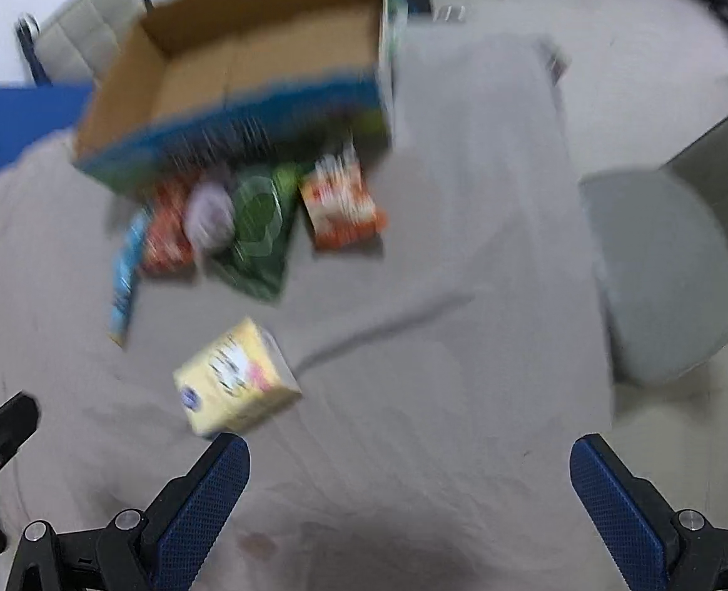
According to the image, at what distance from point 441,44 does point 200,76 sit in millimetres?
276

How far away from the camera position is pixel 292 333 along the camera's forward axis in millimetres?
284

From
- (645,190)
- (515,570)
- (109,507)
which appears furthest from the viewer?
(645,190)

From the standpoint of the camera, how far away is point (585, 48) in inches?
42.89

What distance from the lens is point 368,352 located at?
0.270 m

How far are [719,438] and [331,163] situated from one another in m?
1.230

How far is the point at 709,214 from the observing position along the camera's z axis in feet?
1.612

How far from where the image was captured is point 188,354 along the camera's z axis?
29.8 centimetres

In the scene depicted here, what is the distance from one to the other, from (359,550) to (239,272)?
235 millimetres

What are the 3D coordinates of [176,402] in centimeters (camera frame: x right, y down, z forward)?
(-16.1, 8.5, 29.0)

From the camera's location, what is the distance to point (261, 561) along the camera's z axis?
24.5 centimetres

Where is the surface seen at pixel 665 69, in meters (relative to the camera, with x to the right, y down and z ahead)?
(1.174, -0.978, 1.007)

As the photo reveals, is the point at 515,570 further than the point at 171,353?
No

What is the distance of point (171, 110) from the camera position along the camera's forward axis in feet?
1.226

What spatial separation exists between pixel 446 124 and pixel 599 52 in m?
1.385

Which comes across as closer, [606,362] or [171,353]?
[606,362]

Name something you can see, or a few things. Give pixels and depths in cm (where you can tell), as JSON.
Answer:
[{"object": "orange packet", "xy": [164, 233], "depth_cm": 33.2}, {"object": "green bag", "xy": [258, 227], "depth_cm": 30.9}, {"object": "blue packet", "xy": [125, 277], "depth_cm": 33.1}, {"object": "yellow box", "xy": [236, 379], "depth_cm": 26.2}, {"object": "open cardboard box", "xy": [249, 70], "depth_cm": 36.1}, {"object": "blue mat", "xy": [18, 133]}]

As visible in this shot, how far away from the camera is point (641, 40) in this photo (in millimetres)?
1060
